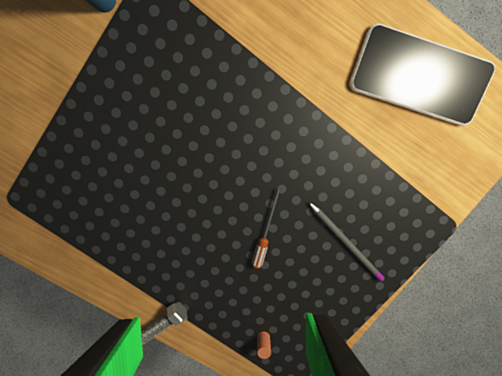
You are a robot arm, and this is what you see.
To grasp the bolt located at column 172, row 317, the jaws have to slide left.
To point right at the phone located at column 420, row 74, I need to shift 19.7 centimeters to the right and 15.3 centimeters up.
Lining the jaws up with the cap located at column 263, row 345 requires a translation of 2.8 centimeters to the right and 17.9 centimeters down.
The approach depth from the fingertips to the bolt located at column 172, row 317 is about 22.6 centimeters.
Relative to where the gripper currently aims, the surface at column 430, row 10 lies 20.4 centimeters to the right and 21.9 centimeters up.
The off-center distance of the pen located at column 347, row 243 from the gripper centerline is 13.1 centimeters to the right.
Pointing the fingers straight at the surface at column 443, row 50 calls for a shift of 21.9 centimeters to the right and 17.7 centimeters up.
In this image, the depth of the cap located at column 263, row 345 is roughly 35.8 centimeters.
